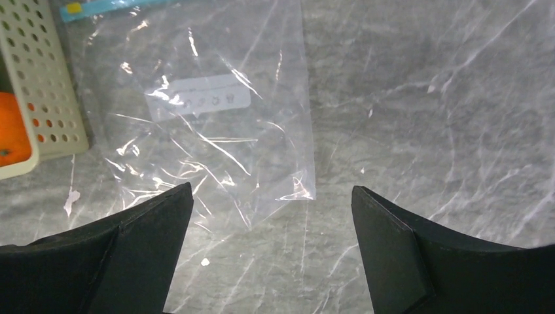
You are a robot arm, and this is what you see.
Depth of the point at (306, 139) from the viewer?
33.0 cm or so.
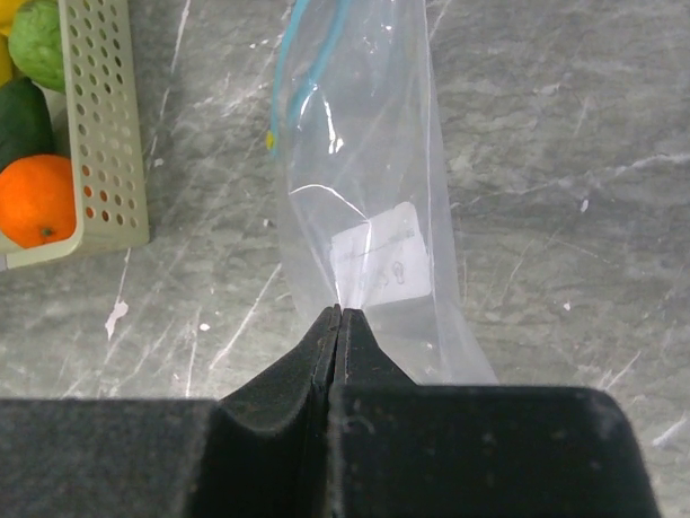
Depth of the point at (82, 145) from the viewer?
34.2 cm or so.
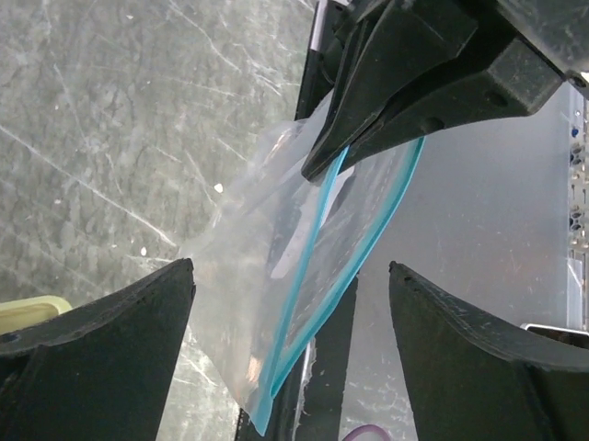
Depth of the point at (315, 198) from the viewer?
20.4 cm or so.
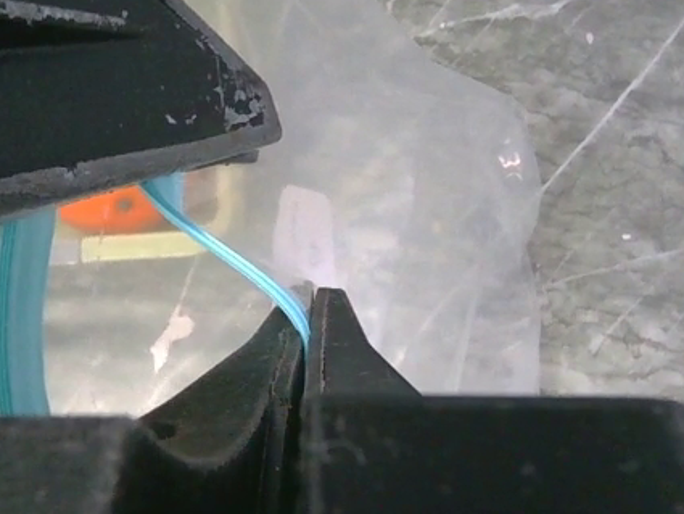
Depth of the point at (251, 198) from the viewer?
37.6 cm or so.
